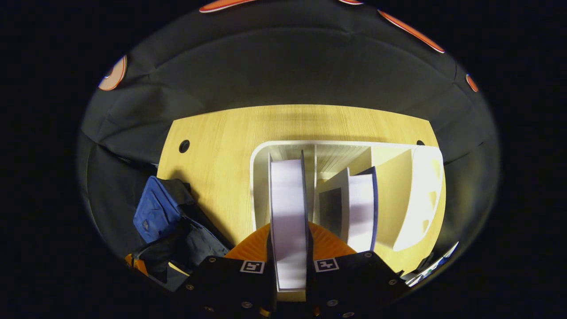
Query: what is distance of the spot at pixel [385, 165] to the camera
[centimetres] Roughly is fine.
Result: 24cm.
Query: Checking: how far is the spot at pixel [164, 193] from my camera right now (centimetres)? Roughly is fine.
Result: 26cm.
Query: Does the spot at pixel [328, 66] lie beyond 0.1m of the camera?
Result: Yes.
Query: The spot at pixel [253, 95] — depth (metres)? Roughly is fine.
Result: 0.33m.
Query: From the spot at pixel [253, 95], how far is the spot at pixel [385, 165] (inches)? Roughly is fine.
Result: 15in.
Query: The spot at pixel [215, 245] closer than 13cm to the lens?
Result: No.
